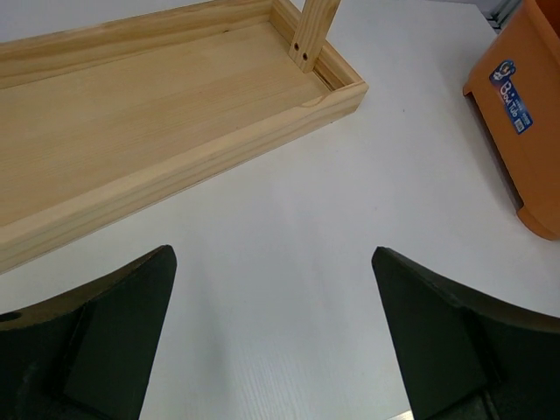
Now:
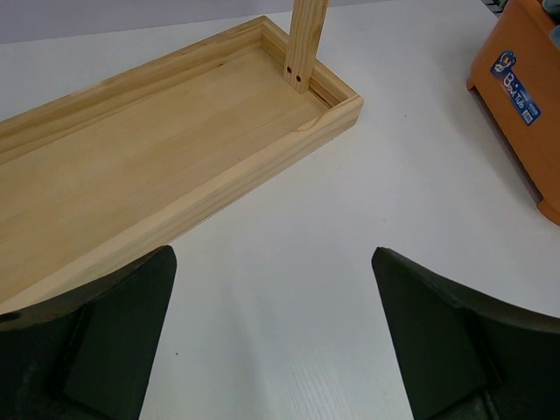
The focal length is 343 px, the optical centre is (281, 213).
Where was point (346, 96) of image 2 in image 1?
[351, 81]
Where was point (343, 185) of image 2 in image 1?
[339, 168]
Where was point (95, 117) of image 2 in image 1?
[88, 62]
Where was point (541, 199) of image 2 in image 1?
[521, 206]
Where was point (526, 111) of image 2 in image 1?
[518, 120]
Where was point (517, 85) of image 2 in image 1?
[513, 94]
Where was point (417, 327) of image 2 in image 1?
on the gripper
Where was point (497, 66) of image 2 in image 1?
[496, 74]
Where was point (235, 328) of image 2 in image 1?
[219, 296]
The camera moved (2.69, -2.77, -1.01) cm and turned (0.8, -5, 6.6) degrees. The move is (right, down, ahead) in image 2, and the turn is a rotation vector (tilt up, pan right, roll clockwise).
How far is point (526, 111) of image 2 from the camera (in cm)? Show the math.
Match in image 1: (518, 120)
Lens distortion: small
Without the rotation = (518, 120) rotated by (-0.8, 5, -6.6) degrees = (551, 89)
Parallax in x = 551 - 526 = 25 px
Pixels from centre = 551 - 281 = 270 px
Depth = (focal length * move right - pixels from centre * move ahead) / parallax = (343 * 2.69 - 270 * (-1.01)) / 25 = (922.67 - (-272.7)) / 25 = 1195.37 / 25 = 47.8 cm
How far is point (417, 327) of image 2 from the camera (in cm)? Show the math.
Match in image 1: it moves with the camera, so can't triangulate
Estimated depth: about 10.6 cm
